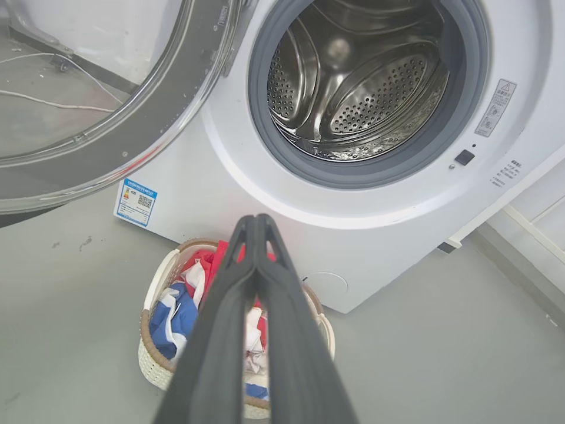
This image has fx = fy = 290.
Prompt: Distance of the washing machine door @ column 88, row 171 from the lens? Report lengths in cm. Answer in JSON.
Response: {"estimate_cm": 27.0}

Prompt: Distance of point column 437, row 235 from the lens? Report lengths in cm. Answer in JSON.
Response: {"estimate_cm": 55.9}

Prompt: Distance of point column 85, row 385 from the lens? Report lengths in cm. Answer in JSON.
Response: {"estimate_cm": 42.1}

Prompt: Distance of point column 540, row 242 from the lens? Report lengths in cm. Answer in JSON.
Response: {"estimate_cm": 162.0}

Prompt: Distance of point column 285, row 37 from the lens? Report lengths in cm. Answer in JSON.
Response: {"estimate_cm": 70.3}

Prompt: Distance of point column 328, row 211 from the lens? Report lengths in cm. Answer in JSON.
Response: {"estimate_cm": 56.4}

